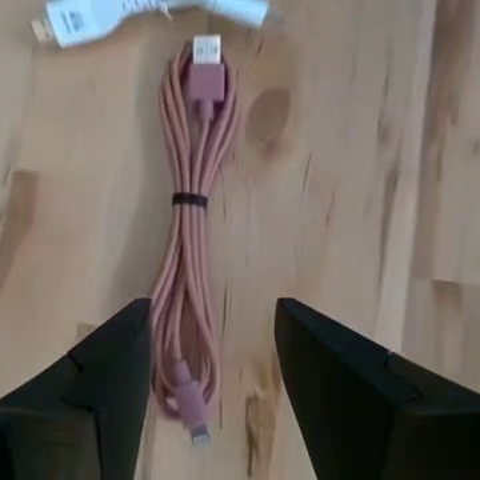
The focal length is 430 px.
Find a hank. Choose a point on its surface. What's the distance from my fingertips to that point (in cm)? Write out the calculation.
Where the fingertips would meet: at (221, 314), depth: about 10.9 cm
Hank: at (191, 228), depth: about 17.8 cm
Ahead = object depth - fingertip depth = 17.8 - 10.9 = 6.9 cm
Right of the fingertips: about -0.6 cm
Down from the fingertips: about -2.4 cm
Total distance = sqrt(ahead^2 + right^2 + down^2) = sqrt(6.9^2 + (-0.6)^2 + (-2.4)^2) = 7.3 cm
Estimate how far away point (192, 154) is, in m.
0.18
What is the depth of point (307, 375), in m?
0.09
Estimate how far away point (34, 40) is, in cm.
20.5
